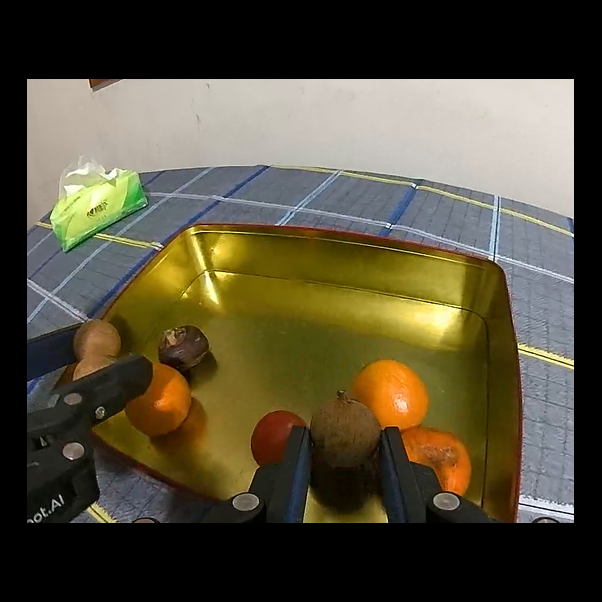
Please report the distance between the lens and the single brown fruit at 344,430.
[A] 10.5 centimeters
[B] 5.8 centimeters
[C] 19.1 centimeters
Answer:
[A] 10.5 centimeters
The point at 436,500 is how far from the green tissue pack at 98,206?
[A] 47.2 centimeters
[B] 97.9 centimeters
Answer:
[A] 47.2 centimeters
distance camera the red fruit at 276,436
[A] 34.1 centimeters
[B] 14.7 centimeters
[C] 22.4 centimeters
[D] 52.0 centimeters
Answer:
[B] 14.7 centimeters
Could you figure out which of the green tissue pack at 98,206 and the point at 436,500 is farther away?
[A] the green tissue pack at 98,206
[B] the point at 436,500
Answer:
[A] the green tissue pack at 98,206
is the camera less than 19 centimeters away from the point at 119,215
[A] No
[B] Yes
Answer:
[A] No
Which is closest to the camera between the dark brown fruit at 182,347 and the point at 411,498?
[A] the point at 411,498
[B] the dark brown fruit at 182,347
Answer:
[A] the point at 411,498
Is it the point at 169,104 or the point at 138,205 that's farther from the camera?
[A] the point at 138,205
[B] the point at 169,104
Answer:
[B] the point at 169,104
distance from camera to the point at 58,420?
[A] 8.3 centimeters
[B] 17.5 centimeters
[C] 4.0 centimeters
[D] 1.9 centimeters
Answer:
[A] 8.3 centimeters
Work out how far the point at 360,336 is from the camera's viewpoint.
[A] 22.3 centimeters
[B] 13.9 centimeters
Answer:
[A] 22.3 centimeters
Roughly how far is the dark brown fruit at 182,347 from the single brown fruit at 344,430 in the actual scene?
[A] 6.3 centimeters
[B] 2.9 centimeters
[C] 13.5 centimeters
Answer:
[C] 13.5 centimeters
